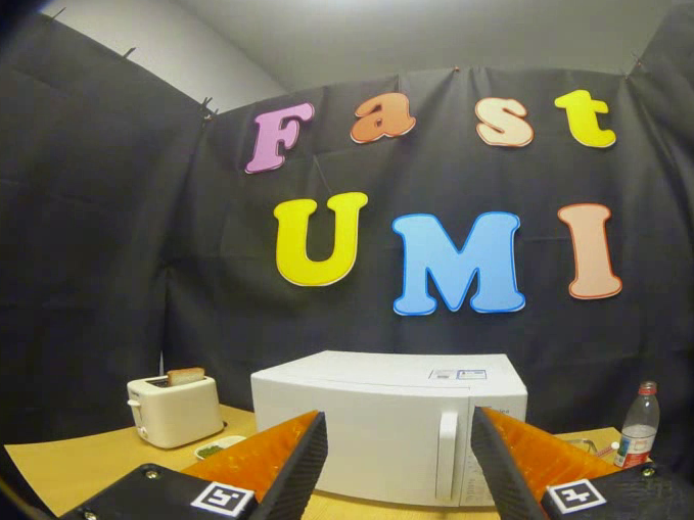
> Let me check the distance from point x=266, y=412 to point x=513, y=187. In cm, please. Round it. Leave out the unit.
87
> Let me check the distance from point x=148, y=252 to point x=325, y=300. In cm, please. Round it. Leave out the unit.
71
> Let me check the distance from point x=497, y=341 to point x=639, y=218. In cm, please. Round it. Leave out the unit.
58
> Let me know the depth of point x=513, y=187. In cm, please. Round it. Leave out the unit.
84
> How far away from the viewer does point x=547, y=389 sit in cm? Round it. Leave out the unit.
67
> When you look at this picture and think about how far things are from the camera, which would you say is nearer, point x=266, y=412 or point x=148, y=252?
point x=266, y=412
